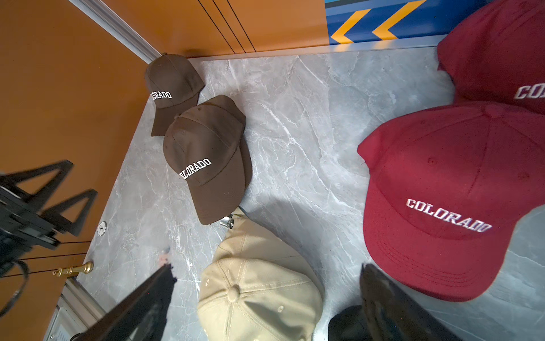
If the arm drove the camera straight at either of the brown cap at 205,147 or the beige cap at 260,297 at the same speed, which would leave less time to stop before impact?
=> the beige cap
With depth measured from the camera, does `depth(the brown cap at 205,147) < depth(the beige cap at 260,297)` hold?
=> no
